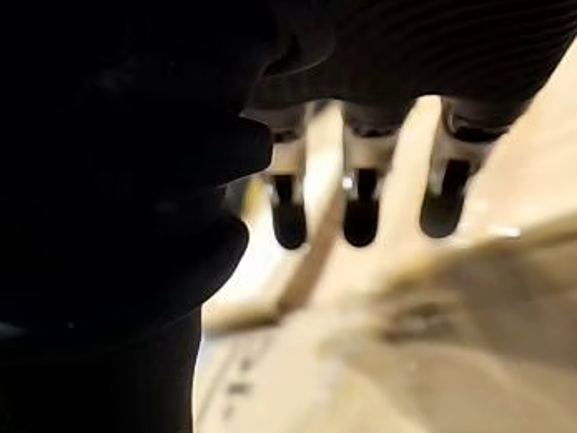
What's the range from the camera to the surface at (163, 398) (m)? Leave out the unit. 0.061
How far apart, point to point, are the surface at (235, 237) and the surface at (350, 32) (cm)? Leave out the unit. 3.5
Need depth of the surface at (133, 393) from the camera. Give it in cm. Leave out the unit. 5.8
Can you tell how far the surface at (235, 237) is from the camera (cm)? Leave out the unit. 6.4
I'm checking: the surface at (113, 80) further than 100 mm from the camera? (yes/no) no
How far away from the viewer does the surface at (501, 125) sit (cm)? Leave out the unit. 10.5
